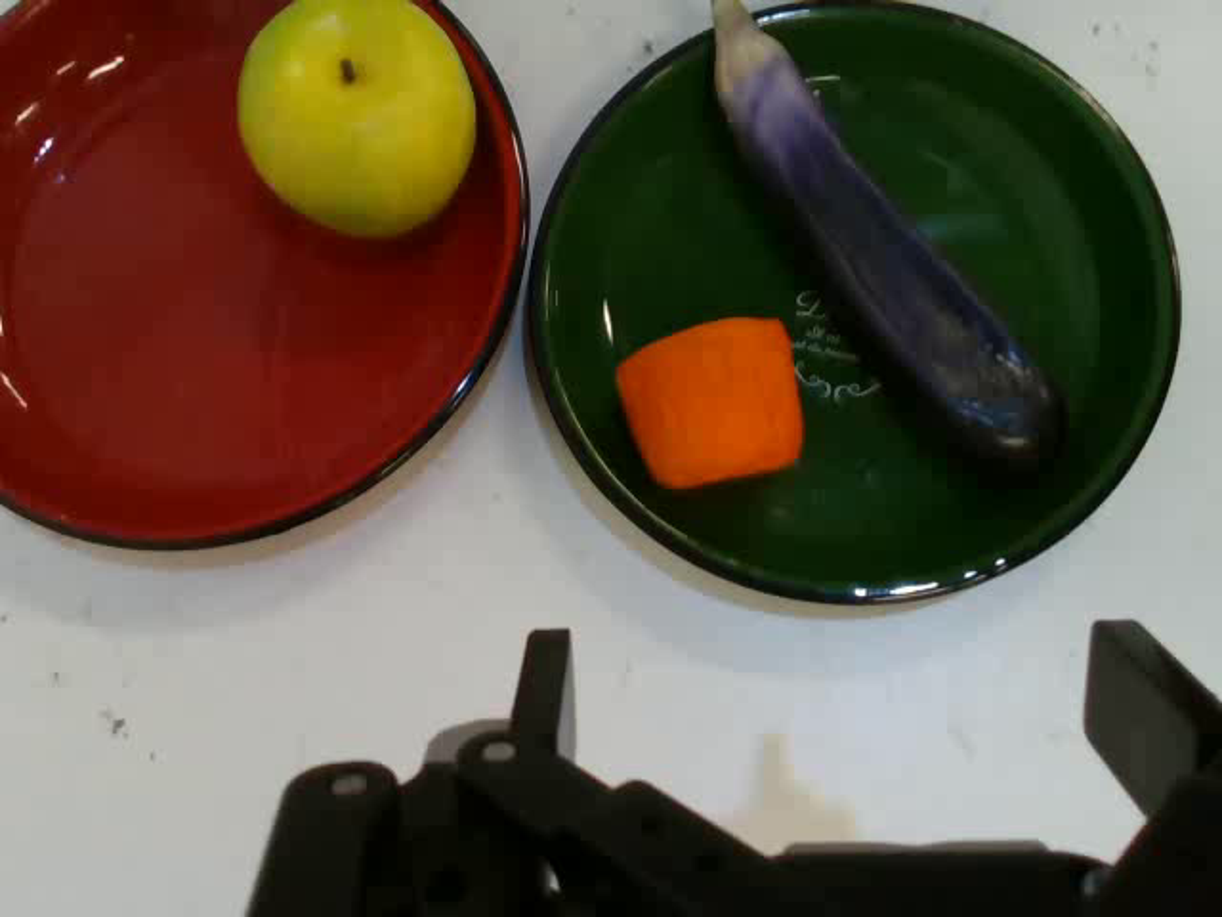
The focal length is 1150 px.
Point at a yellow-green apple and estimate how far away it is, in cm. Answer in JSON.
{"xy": [358, 113], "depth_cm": 39.7}
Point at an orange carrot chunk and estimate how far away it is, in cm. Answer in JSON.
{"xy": [711, 402], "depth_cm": 37.8}
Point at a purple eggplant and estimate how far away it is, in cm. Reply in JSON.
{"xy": [879, 251], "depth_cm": 40.5}
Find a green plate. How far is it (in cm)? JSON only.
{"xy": [1072, 230], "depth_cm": 43.5}
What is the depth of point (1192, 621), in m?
0.41
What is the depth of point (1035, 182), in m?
0.44
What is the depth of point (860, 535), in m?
0.42
